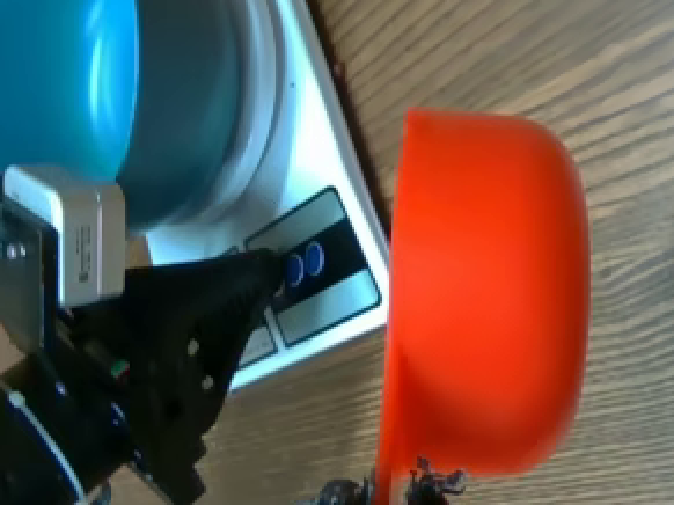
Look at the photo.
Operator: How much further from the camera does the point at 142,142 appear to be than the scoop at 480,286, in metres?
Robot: 0.185m
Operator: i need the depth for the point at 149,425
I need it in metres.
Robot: 0.272m
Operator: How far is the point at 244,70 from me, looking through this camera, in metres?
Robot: 0.326m
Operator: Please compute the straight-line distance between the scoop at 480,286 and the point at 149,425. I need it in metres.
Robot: 0.201m
